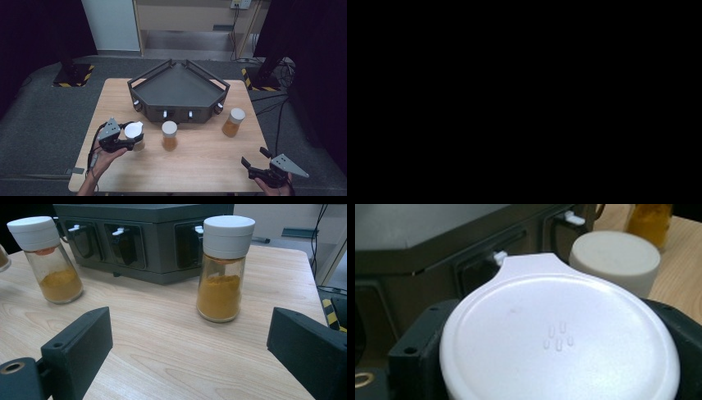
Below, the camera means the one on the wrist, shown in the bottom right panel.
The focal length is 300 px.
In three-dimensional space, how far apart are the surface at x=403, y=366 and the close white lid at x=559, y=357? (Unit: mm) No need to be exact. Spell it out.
Thirty-six millimetres
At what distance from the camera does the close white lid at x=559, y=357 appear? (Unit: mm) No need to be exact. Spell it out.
Seventy-one millimetres
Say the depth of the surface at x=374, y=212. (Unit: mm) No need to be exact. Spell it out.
Three hundred fourteen millimetres
